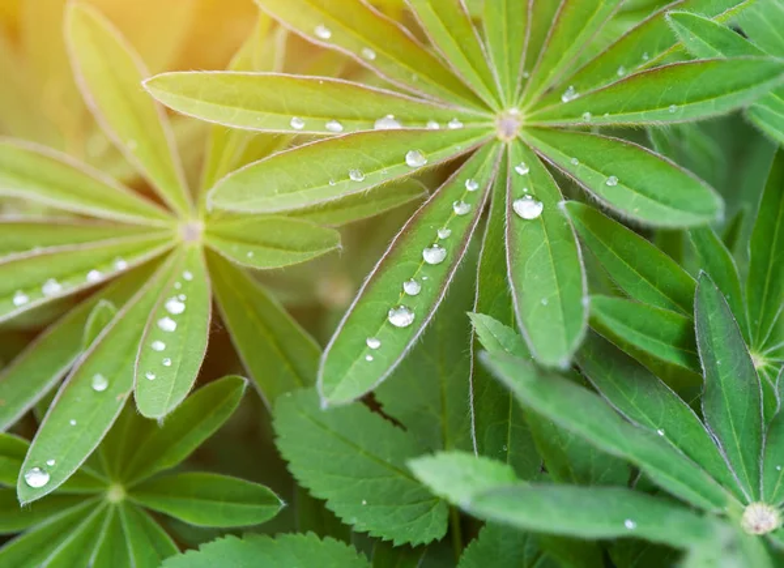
Operator: How far would I have to move to get from pixel <278, 361> to the pointed leaflet seen at <294, 103> in a straight line, in centimeters? Number only.
Robot: 6.2
Operator: If you measured straight from pixel <165, 383> to pixel <207, 220> with a ruler, what would you get, in centimeters? Number only.
Robot: 5.5
Operator: Say which is nearer to the lens: pixel <165, 383> or pixel <207, 220>.
Robot: pixel <165, 383>
Operator: What's the z-distance of the pointed leaflet seen at <294, 103> from the camera, in centimeters? Number only.
Robot: 25.2
